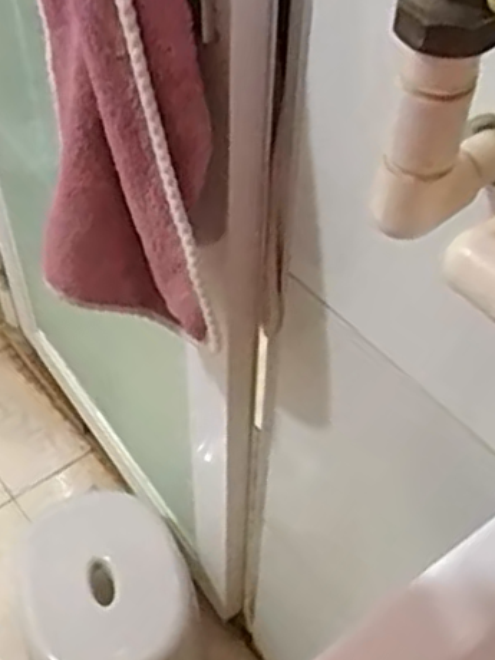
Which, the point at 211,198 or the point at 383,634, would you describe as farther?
the point at 211,198

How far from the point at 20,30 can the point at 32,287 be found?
54.1 cm

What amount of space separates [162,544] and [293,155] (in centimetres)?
69.0

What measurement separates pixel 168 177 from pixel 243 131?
0.248 feet

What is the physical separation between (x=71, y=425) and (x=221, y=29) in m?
1.045

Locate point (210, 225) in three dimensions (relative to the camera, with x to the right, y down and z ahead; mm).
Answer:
(-30, -80, 682)

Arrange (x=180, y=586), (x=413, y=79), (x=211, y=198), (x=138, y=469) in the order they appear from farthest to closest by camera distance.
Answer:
(x=138, y=469) → (x=180, y=586) → (x=211, y=198) → (x=413, y=79)

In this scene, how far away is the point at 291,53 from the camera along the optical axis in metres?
0.560

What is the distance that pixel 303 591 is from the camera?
0.983 metres

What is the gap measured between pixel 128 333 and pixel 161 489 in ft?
0.853

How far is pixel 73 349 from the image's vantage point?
1360 mm

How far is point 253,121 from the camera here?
610mm

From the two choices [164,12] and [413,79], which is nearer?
[413,79]

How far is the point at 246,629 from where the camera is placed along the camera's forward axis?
1.256 m

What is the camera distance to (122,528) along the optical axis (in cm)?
117.2

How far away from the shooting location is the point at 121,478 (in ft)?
4.655

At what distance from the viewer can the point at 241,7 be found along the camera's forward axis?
1.761 ft

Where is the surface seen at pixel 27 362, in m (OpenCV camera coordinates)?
(-0.401, 0.059, 1.571)

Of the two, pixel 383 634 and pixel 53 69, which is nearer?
pixel 383 634

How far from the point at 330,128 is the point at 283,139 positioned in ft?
0.198

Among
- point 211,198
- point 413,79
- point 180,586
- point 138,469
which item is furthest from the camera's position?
point 138,469

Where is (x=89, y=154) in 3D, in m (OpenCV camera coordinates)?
(-0.106, -0.118, 0.587)

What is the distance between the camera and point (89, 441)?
4.780 ft
